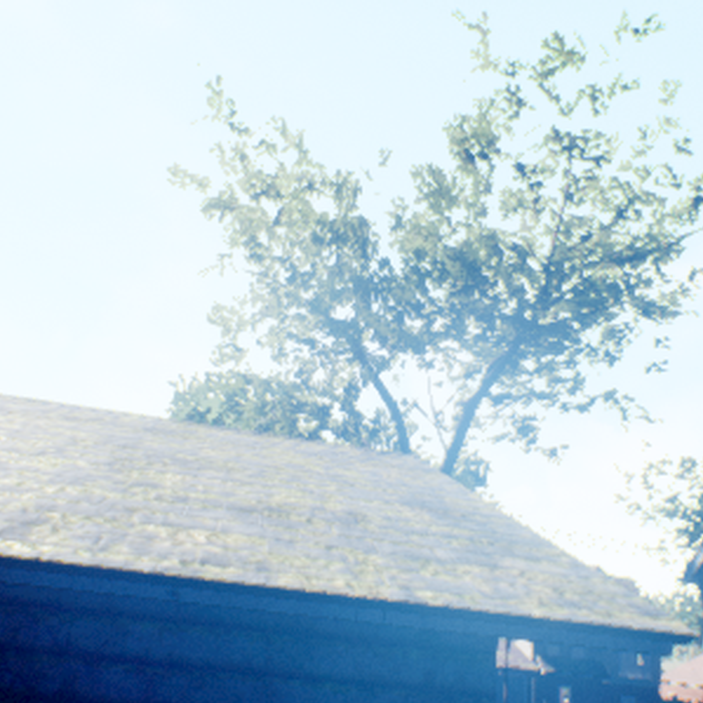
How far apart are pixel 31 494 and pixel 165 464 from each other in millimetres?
1953

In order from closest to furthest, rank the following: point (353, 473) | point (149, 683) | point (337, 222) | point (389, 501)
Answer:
point (149, 683) < point (389, 501) < point (353, 473) < point (337, 222)

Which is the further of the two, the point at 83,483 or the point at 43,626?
the point at 83,483

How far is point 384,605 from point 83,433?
4883 millimetres

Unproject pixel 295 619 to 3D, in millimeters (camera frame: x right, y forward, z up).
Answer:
(-354, 4827, -1729)

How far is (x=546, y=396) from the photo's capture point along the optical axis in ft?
94.8

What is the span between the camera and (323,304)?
70.9 feet

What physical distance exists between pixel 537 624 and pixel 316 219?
2209cm

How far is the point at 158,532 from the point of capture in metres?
4.24

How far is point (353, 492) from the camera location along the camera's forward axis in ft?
21.9

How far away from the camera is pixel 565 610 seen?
3945 mm

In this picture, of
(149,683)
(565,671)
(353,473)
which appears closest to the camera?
(149,683)

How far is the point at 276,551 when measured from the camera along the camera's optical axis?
4.23 metres

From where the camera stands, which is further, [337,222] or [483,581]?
[337,222]

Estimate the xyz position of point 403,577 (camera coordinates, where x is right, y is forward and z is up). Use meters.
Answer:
(0.29, 4.10, -1.24)

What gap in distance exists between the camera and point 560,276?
25.8 meters

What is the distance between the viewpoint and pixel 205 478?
6.20 meters

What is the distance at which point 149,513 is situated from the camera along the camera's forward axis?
4.66 m

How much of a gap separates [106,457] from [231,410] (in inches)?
2567

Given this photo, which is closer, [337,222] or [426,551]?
[426,551]

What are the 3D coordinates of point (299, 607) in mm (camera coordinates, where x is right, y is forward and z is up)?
(-248, 3690, -1264)

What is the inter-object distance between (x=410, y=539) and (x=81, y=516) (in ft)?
6.91

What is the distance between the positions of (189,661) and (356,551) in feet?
4.09
